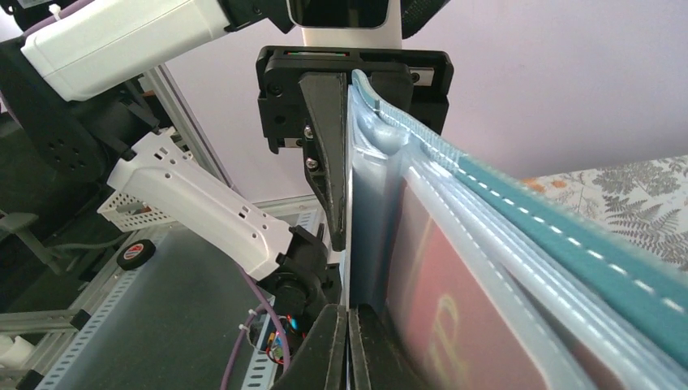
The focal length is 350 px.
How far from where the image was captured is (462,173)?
0.078m

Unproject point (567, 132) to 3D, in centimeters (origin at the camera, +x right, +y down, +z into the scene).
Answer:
(38.7, -11.4, 60.1)

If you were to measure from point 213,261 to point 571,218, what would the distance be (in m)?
0.708

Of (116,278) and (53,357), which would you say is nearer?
(53,357)

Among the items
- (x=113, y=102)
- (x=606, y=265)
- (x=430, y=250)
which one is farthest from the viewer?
(x=113, y=102)

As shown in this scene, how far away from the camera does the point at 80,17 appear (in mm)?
255

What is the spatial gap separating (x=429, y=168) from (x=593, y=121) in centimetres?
64.9

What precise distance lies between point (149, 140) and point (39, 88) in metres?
0.092

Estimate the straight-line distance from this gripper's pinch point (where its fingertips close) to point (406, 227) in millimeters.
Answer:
30

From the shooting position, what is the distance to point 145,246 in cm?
76.1

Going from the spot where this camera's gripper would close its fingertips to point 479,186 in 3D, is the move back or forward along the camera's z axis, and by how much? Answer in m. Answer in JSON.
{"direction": "back", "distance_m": 0.021}

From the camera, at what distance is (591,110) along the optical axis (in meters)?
0.573

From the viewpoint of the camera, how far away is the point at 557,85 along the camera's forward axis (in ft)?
1.823

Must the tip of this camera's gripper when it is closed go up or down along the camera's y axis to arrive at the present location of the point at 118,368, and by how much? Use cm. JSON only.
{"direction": "down", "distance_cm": 23.3}

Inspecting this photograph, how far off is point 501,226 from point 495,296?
13 millimetres

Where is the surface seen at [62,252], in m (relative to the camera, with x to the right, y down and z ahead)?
(-1.373, 0.262, 1.669)

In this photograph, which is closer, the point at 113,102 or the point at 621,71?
the point at 113,102

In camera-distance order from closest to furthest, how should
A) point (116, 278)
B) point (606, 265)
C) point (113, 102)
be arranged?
point (606, 265), point (113, 102), point (116, 278)

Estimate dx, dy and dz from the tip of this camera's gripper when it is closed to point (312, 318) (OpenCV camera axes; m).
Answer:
(-0.045, 0.124, 0.362)

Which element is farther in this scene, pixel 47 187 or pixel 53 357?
pixel 47 187

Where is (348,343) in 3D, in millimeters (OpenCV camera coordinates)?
(1, 31, 75)

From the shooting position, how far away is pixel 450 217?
0.253ft

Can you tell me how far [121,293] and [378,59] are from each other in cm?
73.5

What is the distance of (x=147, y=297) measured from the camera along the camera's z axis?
0.656 m

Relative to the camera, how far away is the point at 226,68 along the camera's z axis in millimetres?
614

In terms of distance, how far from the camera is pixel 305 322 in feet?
1.519

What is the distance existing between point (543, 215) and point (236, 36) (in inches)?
24.56
